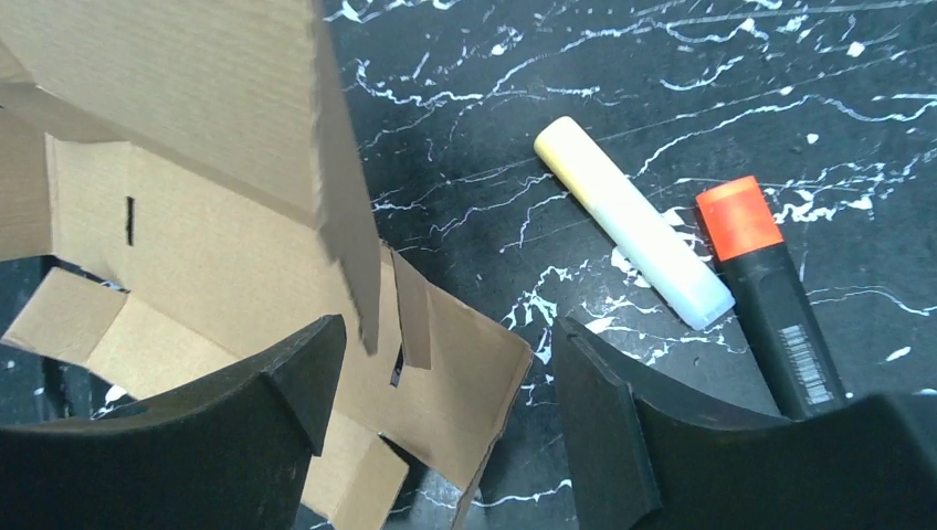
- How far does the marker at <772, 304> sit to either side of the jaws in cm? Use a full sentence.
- The arm's lateral step to align the jaws with the marker at <772, 304> is 13.8 cm to the right.
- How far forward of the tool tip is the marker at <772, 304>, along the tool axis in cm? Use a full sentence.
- For the fingertips to be even with the marker at <772, 304>, the arm must advance 3.5 cm.
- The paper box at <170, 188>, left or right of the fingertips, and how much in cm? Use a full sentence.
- The side offset from the fingertips to the paper box works out to 14.6 cm to the left.
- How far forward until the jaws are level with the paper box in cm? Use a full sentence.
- The fingertips would come level with the paper box after a forward move of 11.1 cm.
